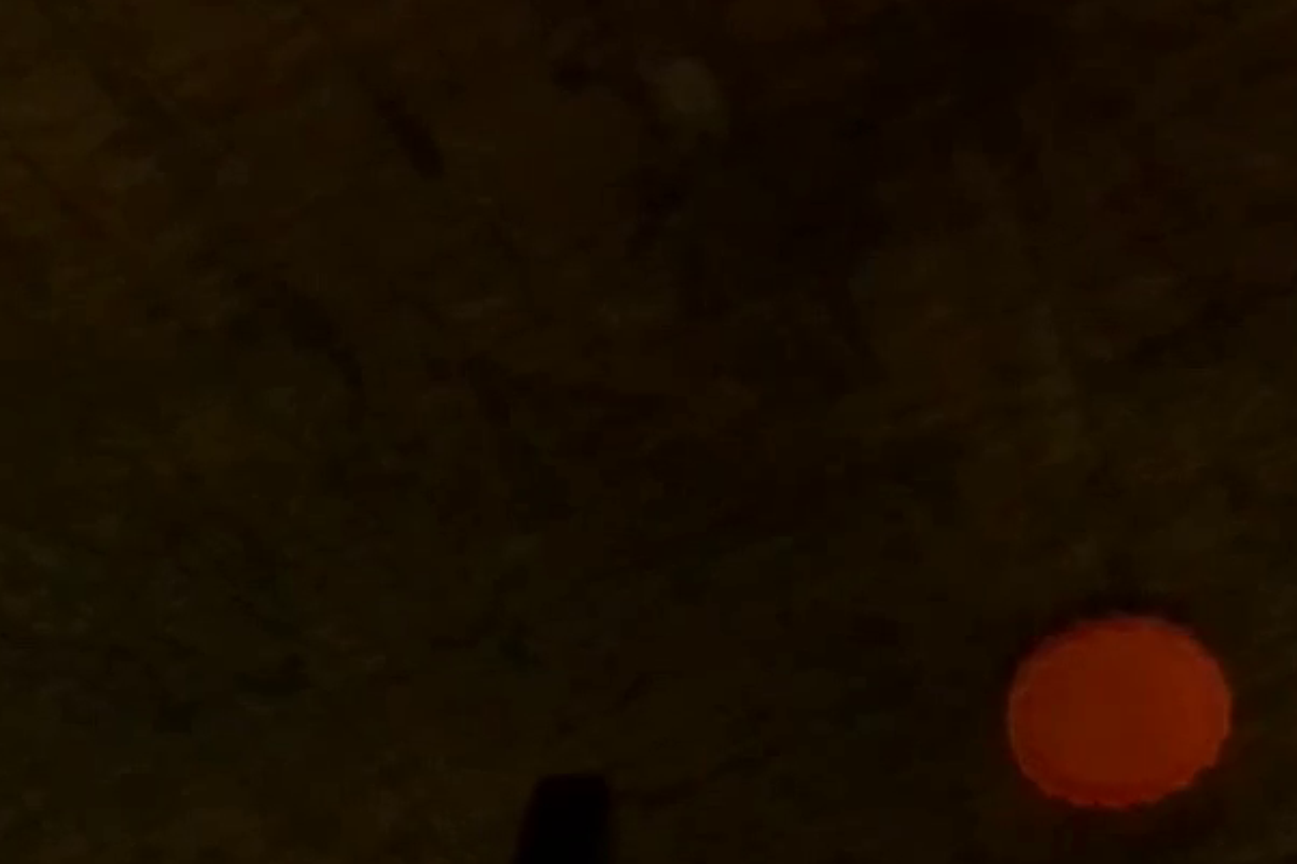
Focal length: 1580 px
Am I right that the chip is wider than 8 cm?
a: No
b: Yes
a
